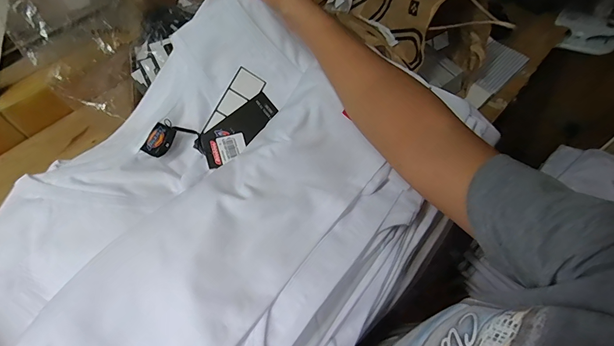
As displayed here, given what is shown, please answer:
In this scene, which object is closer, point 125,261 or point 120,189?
point 125,261

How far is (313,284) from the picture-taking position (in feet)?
1.08

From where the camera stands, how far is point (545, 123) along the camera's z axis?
4.062ft

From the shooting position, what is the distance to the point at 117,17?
606 millimetres

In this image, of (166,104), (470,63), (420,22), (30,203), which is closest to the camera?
(30,203)

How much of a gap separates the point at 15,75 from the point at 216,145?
447 mm

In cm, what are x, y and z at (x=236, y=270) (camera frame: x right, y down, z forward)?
(-6.6, 9.1, 32.2)

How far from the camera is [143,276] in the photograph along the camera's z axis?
0.996 ft

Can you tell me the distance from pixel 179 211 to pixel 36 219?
0.14 meters

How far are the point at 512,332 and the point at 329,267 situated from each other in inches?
6.49

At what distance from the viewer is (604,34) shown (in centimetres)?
76.6

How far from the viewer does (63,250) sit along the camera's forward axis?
33.9cm

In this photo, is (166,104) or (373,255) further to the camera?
(166,104)

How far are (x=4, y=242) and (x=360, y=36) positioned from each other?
55.0 centimetres

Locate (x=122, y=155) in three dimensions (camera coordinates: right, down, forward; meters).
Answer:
(-0.211, -0.020, 0.400)

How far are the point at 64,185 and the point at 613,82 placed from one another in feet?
4.10

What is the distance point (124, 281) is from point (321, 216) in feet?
0.64

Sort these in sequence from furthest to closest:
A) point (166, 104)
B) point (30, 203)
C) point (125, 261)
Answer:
1. point (166, 104)
2. point (30, 203)
3. point (125, 261)

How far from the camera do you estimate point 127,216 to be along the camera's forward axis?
14.26 inches

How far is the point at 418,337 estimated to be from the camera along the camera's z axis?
11.79 inches

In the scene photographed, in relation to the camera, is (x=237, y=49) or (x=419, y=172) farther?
(x=237, y=49)

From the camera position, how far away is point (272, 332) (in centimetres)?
30.7

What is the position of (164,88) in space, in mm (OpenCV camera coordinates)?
(-179, -106, 438)
